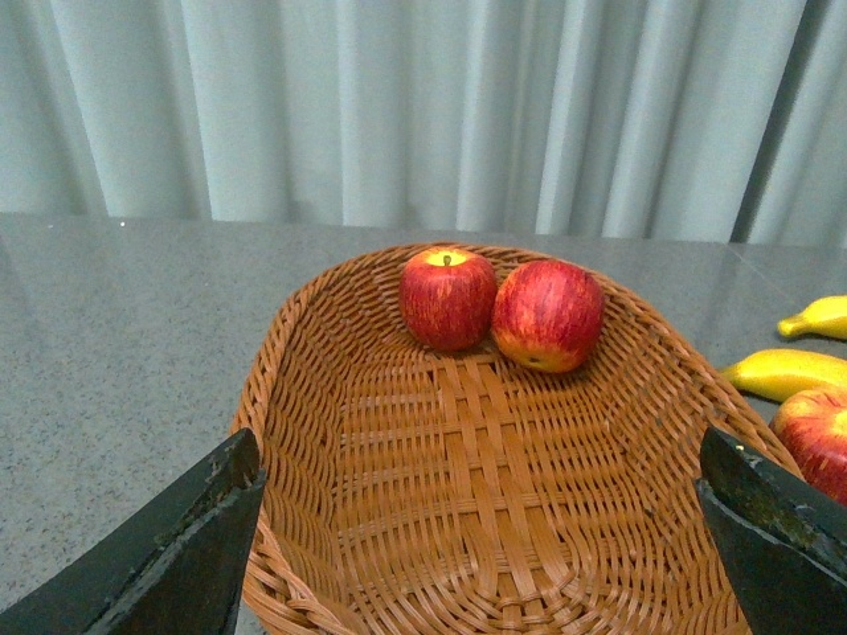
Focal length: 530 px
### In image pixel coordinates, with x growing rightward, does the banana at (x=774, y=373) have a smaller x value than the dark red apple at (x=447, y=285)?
no

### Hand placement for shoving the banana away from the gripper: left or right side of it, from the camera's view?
left

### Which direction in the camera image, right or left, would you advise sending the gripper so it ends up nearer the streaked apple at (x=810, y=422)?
right

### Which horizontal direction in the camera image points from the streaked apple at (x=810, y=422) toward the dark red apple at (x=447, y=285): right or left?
left

